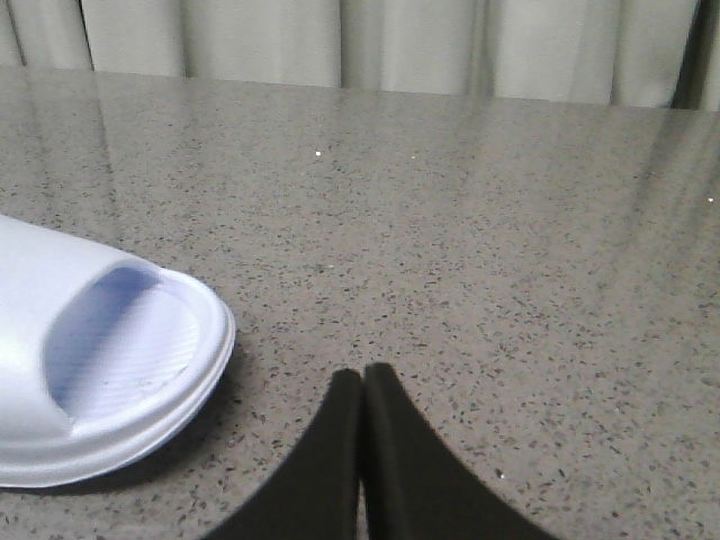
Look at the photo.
In this image, the depth of the surface at (107,273) is roughly twenty centimetres.
In this image, the depth of the surface at (426,203) is roughly thirty-five centimetres.
In this image, the depth of the surface at (14,271) is roughly eighteen centimetres.
